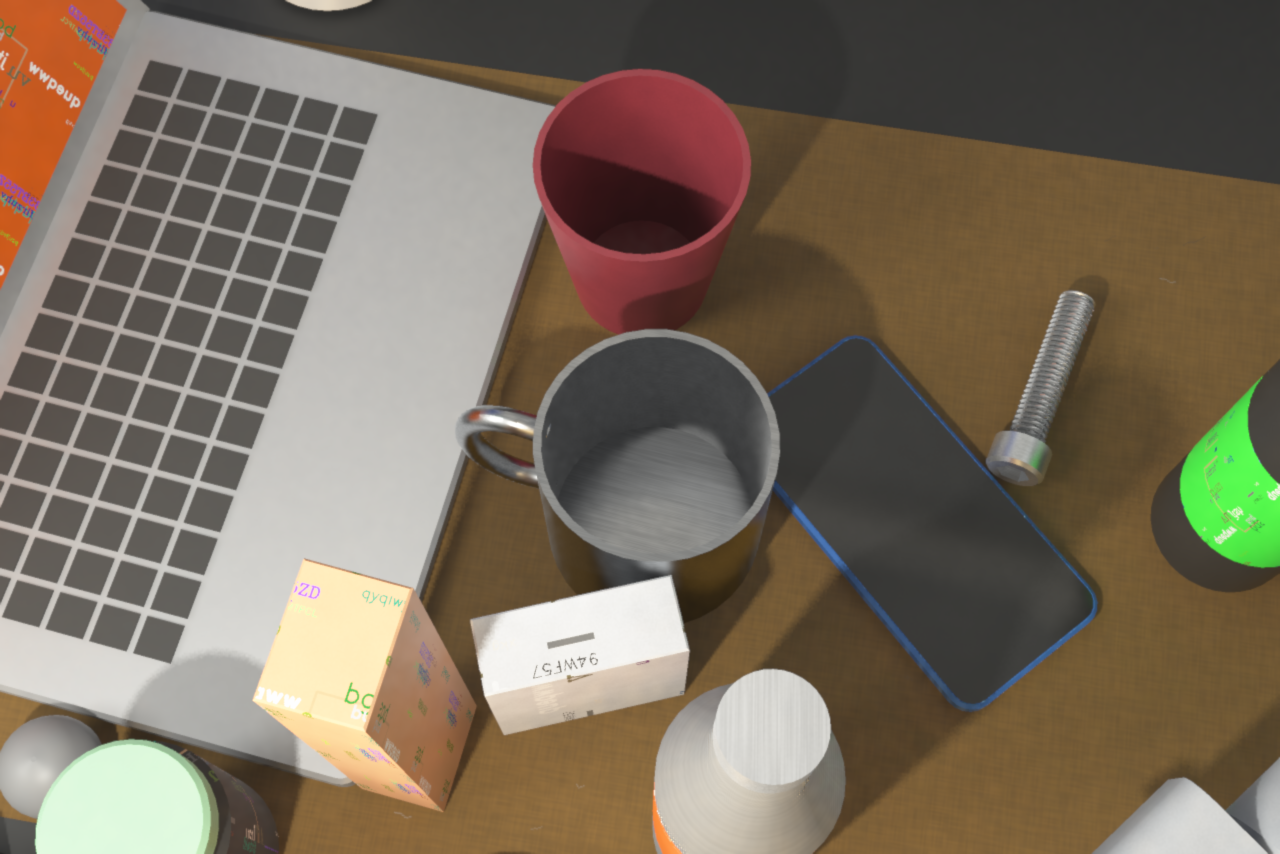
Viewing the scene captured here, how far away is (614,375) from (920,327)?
16.0cm

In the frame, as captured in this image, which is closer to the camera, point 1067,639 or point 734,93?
point 1067,639

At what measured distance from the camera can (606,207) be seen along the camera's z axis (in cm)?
70.2

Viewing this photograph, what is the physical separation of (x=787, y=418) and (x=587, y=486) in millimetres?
90

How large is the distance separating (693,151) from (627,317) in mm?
75

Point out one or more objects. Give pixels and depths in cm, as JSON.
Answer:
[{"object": "mug", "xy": [645, 465], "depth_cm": 67.8}, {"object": "phone", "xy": [921, 526], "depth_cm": 66.4}]

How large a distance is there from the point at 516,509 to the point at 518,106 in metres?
0.190

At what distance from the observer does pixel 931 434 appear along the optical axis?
0.679 meters

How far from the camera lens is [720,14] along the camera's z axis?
763 millimetres

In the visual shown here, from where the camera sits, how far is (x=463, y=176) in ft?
2.355

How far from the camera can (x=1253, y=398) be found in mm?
565

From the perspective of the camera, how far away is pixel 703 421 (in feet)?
2.174

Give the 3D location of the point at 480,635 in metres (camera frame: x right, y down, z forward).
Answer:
(-0.057, 0.075, 0.571)

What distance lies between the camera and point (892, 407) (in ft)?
2.241

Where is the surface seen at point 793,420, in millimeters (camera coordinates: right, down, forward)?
(66, -3, 681)

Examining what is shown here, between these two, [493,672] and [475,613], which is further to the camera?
[475,613]

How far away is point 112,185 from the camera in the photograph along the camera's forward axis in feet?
2.347
